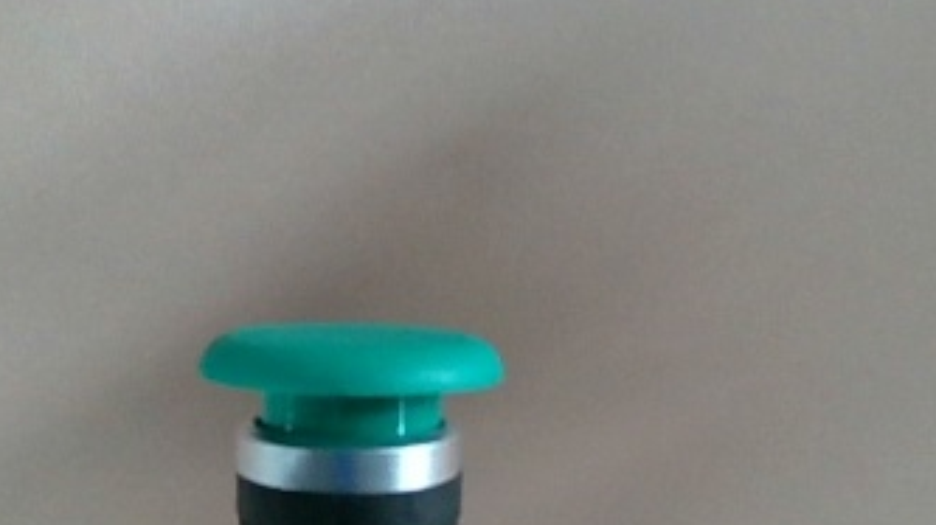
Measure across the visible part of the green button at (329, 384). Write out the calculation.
Actual span ≈ 3.6 cm
Edge pixels: (226, 384), (493, 384)
Apparent span = 493 - 226 = 267 px
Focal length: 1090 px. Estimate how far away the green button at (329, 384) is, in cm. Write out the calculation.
Depth = focal length * actual span / apparent span = 1090 * 3.6 / 267 = 14.7 cm
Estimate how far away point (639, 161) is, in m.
0.328
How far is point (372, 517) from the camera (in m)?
0.139
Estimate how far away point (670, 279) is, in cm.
34.2
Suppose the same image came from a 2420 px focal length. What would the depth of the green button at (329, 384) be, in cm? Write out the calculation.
Depth = focal length * actual span / apparent span = 2420 * 3.6 / 267 = 32.6 cm
